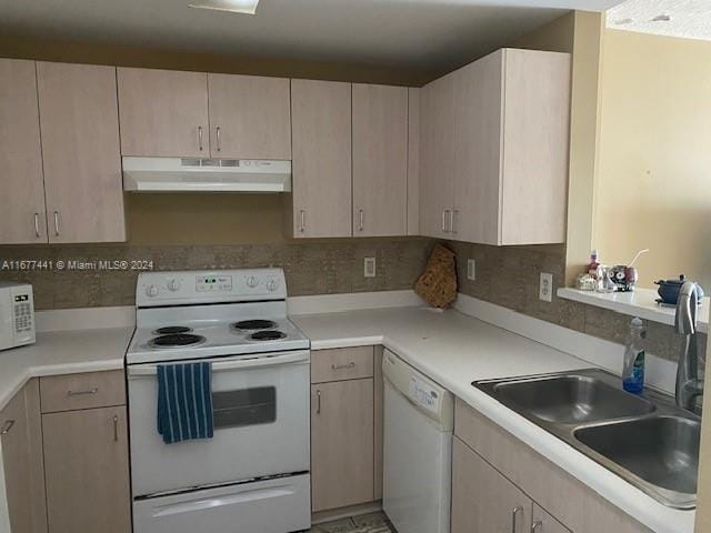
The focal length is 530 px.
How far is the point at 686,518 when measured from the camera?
3.51ft

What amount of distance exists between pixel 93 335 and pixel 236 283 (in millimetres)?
731

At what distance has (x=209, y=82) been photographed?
2.52 m

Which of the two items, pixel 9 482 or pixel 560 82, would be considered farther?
pixel 560 82

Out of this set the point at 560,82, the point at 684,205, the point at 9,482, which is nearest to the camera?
the point at 9,482

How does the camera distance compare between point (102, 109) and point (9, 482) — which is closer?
point (9, 482)

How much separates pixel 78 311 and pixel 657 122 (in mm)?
3149

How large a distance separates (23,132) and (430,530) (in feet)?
7.83

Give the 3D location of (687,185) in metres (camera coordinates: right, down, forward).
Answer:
(1.81, -0.44, 2.89)

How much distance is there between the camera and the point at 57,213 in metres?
2.39

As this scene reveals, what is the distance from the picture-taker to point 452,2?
2076 millimetres

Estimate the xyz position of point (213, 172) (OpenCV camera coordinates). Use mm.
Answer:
(-677, -449, 2535)

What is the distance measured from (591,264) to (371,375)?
111 centimetres

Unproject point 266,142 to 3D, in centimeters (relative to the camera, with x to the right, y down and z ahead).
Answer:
(-44, -61, 263)

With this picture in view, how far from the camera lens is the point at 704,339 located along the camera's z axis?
1708 mm

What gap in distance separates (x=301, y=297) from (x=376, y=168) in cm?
84

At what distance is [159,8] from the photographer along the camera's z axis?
2.13m

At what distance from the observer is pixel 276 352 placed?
240 centimetres

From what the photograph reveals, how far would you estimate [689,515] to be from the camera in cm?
108

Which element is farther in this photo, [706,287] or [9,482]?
[706,287]

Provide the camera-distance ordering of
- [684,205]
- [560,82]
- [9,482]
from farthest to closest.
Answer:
1. [684,205]
2. [560,82]
3. [9,482]

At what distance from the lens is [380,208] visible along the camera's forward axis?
2.85 meters

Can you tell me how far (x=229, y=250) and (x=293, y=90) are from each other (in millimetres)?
919
